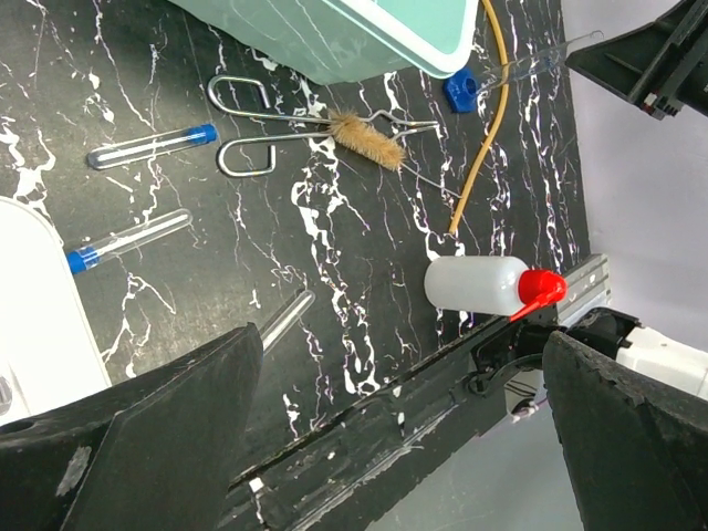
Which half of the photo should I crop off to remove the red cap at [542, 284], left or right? Right
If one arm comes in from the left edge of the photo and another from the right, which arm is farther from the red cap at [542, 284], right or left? Left
